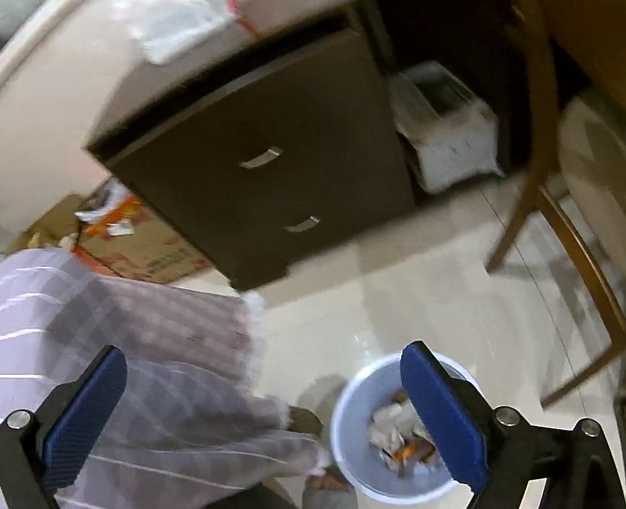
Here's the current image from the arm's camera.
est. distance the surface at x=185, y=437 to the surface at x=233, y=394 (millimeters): 117
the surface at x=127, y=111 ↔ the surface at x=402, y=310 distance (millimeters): 774
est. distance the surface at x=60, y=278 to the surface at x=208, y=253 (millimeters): 648
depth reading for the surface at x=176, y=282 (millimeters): 1177
